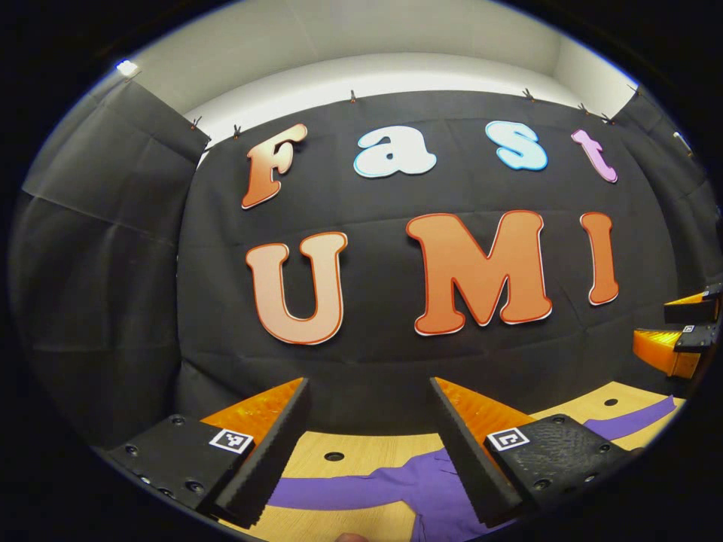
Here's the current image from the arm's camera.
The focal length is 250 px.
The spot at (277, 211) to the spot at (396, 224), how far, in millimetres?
369mm
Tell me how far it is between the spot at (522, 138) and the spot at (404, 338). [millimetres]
814mm
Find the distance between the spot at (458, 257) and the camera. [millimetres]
554mm
